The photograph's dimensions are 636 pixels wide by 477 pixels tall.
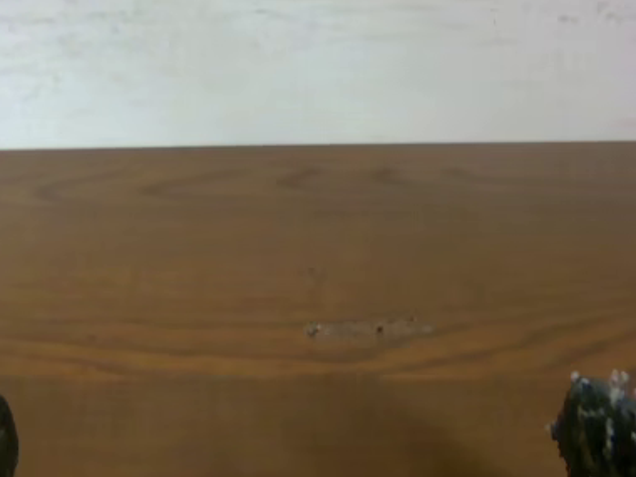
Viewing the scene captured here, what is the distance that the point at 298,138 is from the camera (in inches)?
24.01

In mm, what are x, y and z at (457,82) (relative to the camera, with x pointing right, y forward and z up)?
(146, 590, 164)

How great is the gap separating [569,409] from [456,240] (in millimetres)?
364

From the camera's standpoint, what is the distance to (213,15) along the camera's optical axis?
537 mm

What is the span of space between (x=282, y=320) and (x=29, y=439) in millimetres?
165

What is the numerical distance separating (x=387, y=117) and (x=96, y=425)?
17.40 inches

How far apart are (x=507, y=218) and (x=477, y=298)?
123 mm

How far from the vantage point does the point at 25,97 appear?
1.864 feet

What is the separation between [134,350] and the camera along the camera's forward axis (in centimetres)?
33.2

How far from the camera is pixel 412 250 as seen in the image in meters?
0.44

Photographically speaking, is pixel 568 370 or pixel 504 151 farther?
pixel 504 151

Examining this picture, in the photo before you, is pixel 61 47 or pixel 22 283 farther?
pixel 61 47

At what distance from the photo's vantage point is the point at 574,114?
61.8 cm

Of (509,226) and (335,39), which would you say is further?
(335,39)

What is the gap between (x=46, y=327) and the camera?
1.136ft

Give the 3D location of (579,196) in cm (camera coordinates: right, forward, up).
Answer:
(23.9, 52.0, 3.8)

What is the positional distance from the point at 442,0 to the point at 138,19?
0.30 meters

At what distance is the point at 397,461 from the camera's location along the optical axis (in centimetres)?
27.5

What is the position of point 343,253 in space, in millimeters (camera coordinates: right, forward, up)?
(19, 431, -12)

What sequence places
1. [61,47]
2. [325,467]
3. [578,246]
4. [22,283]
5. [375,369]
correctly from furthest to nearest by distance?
1. [61,47]
2. [578,246]
3. [22,283]
4. [375,369]
5. [325,467]

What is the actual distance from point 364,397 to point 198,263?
17.3 centimetres

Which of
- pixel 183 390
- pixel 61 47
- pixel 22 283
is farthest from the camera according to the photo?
pixel 61 47

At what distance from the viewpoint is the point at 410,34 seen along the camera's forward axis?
0.56 m
